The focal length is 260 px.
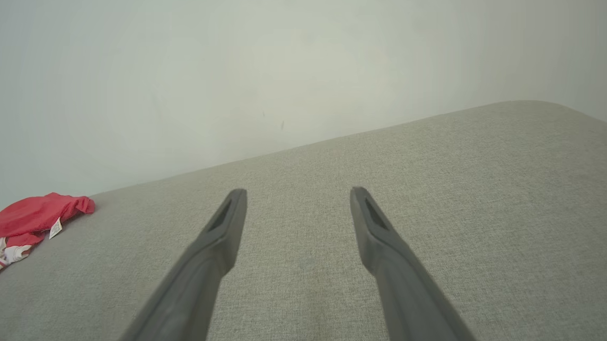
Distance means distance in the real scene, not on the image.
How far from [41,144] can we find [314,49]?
2.552ft

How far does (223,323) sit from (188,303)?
164mm

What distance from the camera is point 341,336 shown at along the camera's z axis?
0.165 metres

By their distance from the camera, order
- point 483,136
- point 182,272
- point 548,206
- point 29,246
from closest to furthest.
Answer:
point 182,272, point 548,206, point 483,136, point 29,246

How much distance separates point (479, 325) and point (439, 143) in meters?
0.240

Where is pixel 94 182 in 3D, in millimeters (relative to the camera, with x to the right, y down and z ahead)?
(-602, 36, 736)

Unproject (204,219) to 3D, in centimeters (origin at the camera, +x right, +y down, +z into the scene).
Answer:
(-12.3, 6.2, 32.0)

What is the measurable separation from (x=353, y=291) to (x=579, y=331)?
0.134 m

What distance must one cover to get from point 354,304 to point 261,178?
23.9 centimetres

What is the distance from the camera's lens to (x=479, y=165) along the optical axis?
0.897 ft

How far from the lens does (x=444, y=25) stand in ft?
1.625

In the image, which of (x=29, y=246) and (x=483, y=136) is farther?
(x=29, y=246)

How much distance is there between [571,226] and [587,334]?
0.089 metres

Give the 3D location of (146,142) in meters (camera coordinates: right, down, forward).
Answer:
(-0.398, -0.072, 0.665)

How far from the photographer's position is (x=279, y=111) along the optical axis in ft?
1.975

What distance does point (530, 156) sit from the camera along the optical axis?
10.45 inches

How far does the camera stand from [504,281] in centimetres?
16.4

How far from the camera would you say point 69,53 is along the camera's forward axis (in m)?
0.583

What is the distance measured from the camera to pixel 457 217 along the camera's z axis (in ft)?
0.719

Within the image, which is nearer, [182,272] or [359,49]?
[182,272]

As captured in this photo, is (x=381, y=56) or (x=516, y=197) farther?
(x=381, y=56)

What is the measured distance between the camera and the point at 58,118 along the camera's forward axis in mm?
656

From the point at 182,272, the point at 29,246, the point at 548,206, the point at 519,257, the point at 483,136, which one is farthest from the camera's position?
the point at 29,246
